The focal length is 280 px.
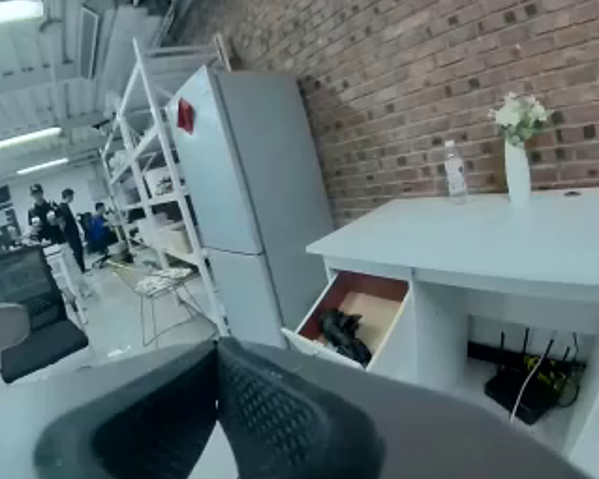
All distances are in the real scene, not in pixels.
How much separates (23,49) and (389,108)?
3244mm

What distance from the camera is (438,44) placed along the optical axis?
3.035ft

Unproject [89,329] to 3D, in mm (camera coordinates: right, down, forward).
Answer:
(-1870, 911, 2123)

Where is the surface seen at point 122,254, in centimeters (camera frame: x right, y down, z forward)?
(-270.2, 30.2, 385.1)

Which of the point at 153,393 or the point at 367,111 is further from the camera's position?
the point at 367,111

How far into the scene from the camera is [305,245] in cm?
143.3

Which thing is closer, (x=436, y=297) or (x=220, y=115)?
(x=436, y=297)

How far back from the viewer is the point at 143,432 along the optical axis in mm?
64

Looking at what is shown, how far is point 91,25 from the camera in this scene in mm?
1457

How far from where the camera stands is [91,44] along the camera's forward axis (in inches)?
66.12

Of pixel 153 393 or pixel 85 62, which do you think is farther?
pixel 85 62

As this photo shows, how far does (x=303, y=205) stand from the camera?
1.410 m

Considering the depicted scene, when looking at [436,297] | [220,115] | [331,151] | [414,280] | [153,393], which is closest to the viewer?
[153,393]

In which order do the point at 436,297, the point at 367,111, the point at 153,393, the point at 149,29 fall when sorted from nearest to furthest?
the point at 153,393 < the point at 436,297 < the point at 367,111 < the point at 149,29

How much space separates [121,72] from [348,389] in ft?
11.512

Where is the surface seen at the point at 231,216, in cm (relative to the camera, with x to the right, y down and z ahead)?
(-29.9, -9.8, 124.2)

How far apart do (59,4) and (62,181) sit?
3.172 metres

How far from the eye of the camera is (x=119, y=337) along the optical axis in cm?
197.1

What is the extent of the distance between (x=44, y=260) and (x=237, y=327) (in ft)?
4.254

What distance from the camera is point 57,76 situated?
80.44 inches

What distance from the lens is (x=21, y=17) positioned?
87.8cm

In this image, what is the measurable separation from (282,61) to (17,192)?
4.684 m

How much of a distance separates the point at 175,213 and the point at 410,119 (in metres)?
1.965
